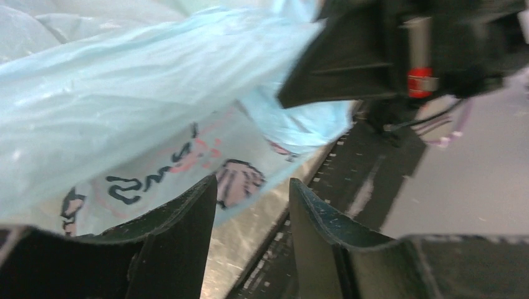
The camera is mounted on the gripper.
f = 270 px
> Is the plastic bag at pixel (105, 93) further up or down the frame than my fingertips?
up
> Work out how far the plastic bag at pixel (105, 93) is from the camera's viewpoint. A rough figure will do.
24 centimetres
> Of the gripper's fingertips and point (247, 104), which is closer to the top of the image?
point (247, 104)
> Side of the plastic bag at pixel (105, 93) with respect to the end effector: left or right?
left
